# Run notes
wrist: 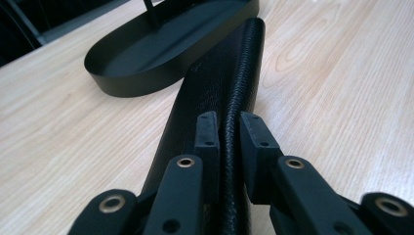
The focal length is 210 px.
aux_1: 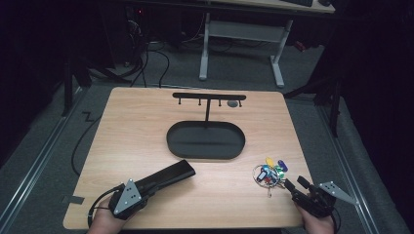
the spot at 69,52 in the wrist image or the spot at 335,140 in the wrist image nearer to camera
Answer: The closer one is the spot at 335,140 in the wrist image.
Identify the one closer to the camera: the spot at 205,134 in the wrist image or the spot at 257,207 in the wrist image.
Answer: The spot at 205,134 in the wrist image is closer to the camera.
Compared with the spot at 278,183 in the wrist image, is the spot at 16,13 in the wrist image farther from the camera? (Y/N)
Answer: Y.
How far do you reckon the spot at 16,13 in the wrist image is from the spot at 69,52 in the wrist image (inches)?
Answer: Roughly 52.4 inches in a straight line.
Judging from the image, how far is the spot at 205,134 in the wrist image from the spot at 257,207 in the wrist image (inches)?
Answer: Roughly 3.0 inches in a straight line.
